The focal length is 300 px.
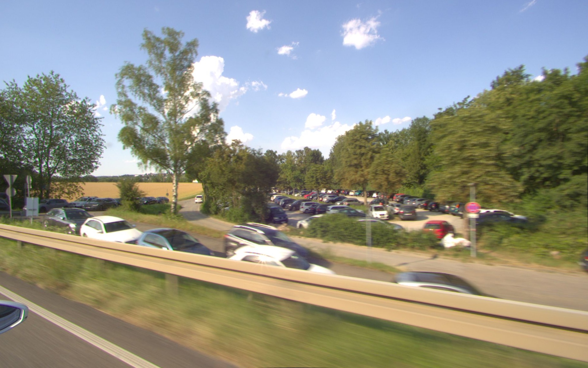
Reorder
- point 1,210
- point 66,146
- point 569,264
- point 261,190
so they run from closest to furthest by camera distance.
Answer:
point 569,264
point 1,210
point 261,190
point 66,146

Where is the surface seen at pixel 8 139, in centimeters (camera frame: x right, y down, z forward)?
(-2833, -481, 2983)

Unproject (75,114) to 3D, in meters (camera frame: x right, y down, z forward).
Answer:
(-25.54, -8.41, 35.07)

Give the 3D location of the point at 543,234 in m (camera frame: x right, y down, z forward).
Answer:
(15.49, 2.68, 18.71)

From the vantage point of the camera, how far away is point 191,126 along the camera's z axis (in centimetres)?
2313

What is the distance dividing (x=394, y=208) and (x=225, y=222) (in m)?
21.4

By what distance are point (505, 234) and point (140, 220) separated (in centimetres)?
2698

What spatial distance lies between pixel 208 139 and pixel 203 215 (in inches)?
787

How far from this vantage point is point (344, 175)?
1733 inches

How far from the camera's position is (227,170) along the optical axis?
33.4 m

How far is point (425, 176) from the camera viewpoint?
56619 millimetres

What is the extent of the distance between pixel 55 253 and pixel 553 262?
860 inches

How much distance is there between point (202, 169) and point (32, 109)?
2088cm

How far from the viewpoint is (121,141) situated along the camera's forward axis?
22.3m

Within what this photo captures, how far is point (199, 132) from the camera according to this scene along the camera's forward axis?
27644 millimetres

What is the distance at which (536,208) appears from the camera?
28.1m

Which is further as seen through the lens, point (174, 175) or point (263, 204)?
point (263, 204)

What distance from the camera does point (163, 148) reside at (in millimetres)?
24002

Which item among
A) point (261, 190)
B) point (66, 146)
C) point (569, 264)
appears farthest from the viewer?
point (66, 146)

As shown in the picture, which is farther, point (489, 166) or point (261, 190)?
point (261, 190)

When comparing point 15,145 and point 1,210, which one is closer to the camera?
point 1,210

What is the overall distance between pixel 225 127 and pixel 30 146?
2319 centimetres

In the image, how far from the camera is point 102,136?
41.4m
